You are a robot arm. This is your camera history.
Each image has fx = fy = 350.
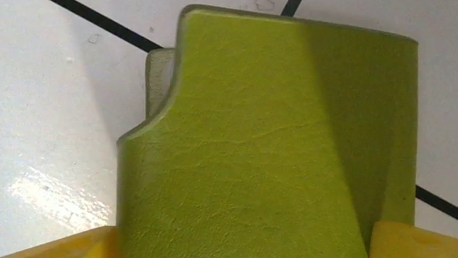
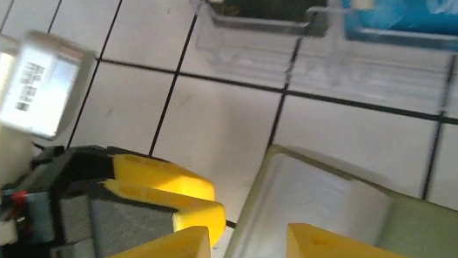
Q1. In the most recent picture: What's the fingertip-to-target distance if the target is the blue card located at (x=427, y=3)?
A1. The blue card located at (x=427, y=3) is 15.0 centimeters away.

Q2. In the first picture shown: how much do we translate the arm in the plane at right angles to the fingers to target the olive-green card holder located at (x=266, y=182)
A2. Correction is 0.5 centimeters right and 1.7 centimeters up.

